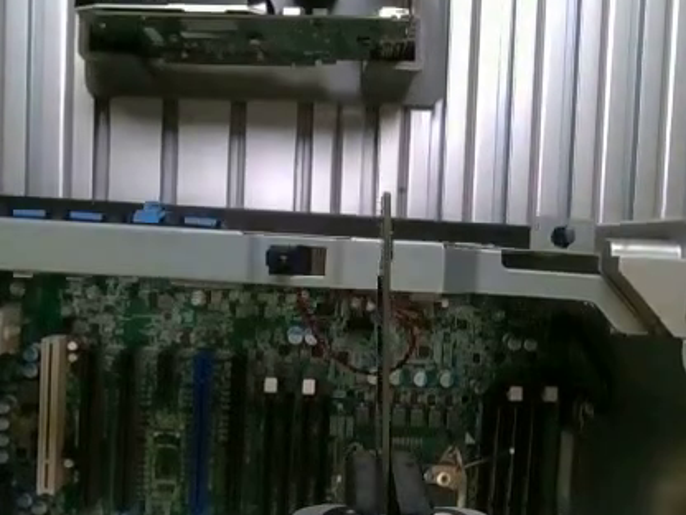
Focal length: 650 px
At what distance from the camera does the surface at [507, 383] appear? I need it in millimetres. 378 mm
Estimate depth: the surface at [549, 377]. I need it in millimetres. 380 mm
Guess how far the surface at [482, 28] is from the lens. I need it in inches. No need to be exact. 15 in
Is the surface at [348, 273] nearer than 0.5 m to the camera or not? Yes
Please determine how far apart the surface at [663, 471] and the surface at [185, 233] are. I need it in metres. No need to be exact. 0.22 m
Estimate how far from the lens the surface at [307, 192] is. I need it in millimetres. 384 mm
